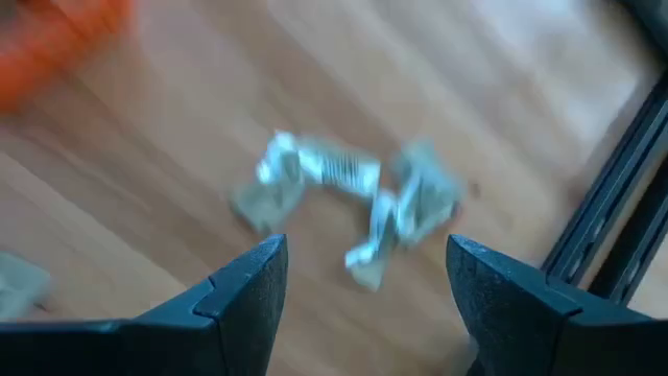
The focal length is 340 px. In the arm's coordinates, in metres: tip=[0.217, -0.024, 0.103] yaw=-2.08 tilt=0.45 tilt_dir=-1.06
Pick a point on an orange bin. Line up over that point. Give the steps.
Orange bin: pixel (56, 29)
Where the gripper would land: (310, 222)
Error right in the picture ≈ -0.141 m
Error up in the picture ≈ 0.108 m
Picture right, in the arm's axes = (cos(yaw), sin(yaw)) = (cos(-2.08), sin(-2.08)) = (-0.487, -0.873)
Picture up, in the arm's axes = (-sin(yaw), cos(yaw)) = (0.873, -0.487)
Move = error right × picture right + error up × picture up = -0.141 × (-0.487, -0.873) + 0.108 × (0.873, -0.487) = (0.163, 0.070) m
Target = tip + move = (0.217, -0.024) + (0.163, 0.070) = (0.380, 0.046) m
Distance to move = √(0.163² + 0.070²) = 0.177 m
Lined up before the move (within 0.02 m)? 0.177 ≥ 0.02, so no
